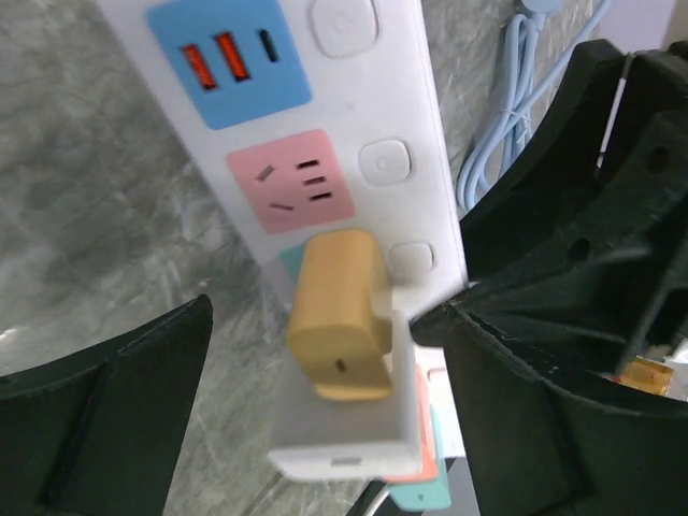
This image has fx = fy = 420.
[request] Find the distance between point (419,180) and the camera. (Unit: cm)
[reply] approximately 13.2cm
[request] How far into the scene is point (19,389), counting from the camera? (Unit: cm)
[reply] approximately 7.0cm
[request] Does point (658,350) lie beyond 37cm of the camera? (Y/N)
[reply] N
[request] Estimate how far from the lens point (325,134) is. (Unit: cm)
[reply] approximately 12.0cm
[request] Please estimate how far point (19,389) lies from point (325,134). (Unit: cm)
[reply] approximately 9.1cm
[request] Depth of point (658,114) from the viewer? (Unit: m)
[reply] approximately 0.108m
